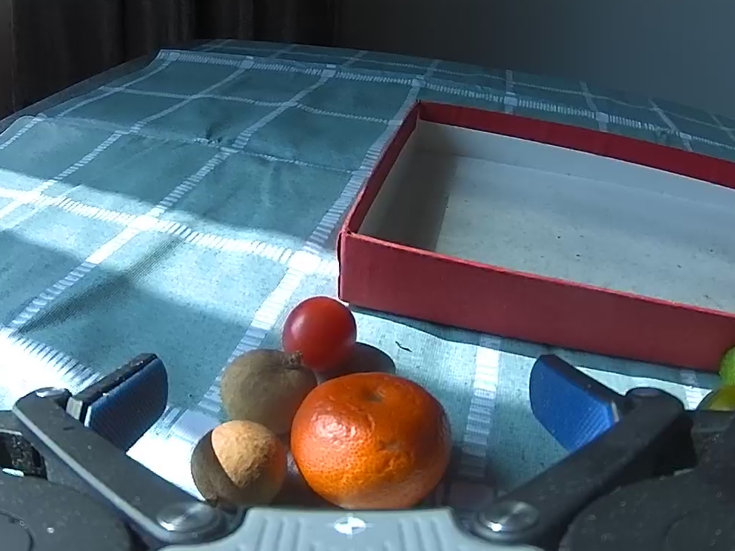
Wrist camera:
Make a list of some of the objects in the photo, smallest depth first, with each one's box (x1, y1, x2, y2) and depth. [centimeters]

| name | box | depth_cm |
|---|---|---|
| brown round fruit | [191, 420, 286, 506] | 13.2 |
| brown round fruit | [220, 349, 317, 435] | 15.9 |
| red cherry tomato | [282, 297, 357, 372] | 18.8 |

